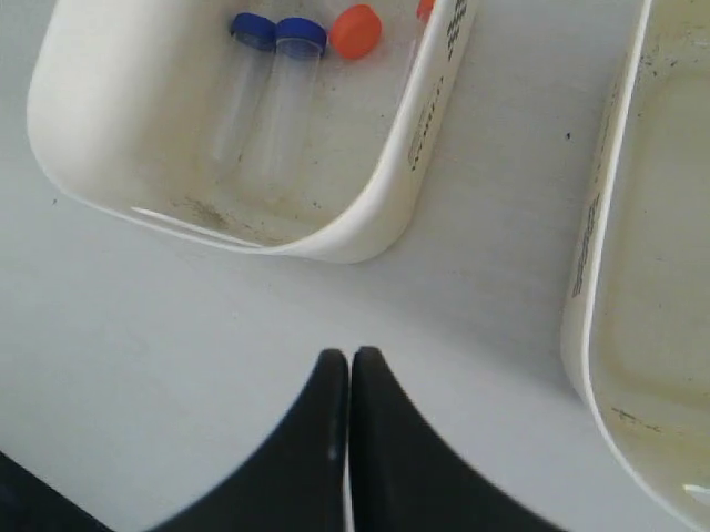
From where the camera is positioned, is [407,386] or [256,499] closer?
[256,499]

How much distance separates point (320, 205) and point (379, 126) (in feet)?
0.211

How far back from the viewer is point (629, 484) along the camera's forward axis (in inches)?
11.59

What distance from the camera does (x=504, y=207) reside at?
1.086ft

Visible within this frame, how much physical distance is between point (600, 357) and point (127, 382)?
301 millimetres

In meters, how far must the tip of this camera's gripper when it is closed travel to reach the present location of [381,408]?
0.031

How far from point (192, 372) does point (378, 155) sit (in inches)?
7.45

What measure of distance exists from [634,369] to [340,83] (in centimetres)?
24.7

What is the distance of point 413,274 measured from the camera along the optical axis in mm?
340

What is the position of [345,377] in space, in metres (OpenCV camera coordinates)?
(-0.001, 0.025, 0.101)

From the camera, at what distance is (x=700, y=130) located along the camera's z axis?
0.311 m

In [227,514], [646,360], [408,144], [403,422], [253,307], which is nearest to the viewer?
[227,514]

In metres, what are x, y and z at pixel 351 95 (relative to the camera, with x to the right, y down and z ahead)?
(-0.001, -0.098, 0.363)

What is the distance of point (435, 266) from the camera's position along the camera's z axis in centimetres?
33.7

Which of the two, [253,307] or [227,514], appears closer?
[227,514]

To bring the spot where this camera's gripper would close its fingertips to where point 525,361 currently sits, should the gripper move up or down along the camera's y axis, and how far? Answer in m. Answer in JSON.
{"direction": "down", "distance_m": 0.036}

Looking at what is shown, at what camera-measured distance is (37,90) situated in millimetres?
253

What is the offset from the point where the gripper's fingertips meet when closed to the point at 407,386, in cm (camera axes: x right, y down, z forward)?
(3.4, 5.4, 21.0)

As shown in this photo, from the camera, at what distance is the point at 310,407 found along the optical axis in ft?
0.294

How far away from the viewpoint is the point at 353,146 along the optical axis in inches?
14.07

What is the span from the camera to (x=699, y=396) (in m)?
0.291

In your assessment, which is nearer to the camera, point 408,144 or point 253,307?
point 408,144

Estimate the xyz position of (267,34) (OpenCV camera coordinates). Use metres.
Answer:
(-0.056, -0.138, 0.364)

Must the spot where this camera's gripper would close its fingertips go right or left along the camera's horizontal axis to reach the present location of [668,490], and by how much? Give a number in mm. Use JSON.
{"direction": "right", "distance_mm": 104}

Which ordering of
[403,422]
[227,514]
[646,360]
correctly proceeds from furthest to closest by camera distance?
[646,360] → [403,422] → [227,514]
